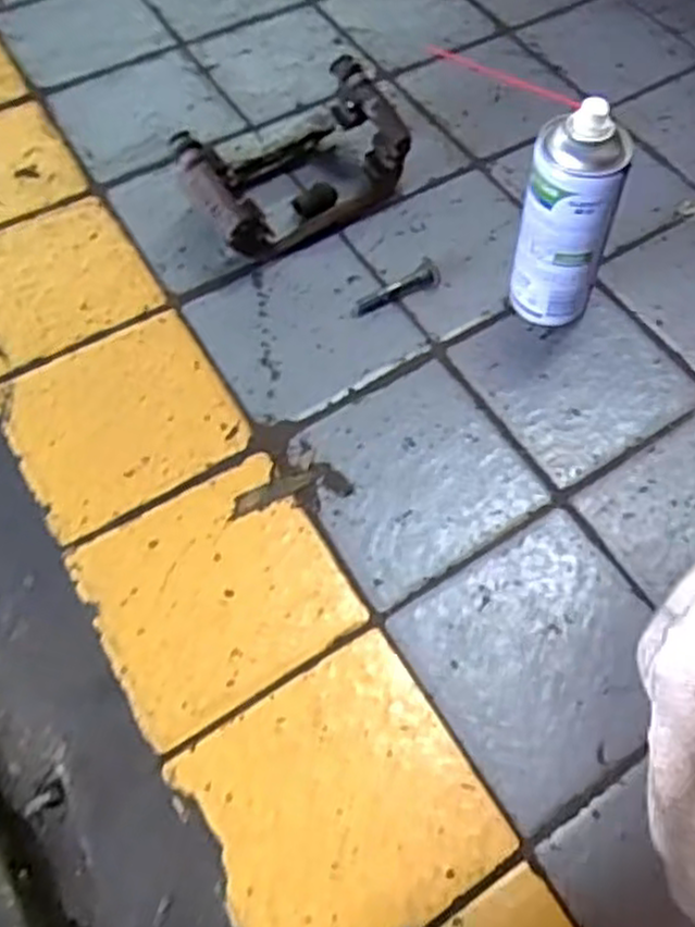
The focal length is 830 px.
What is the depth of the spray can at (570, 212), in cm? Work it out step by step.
Endpoints: (596, 97), (540, 327)
Physical size ≈ 17.3 cm
Size in the image = √((596 - 540)² + (327 - 97)²) = 237 px
Depth = focal length · physical size / size in the image = 830 · 17.3 / 237 = 60.6 cm
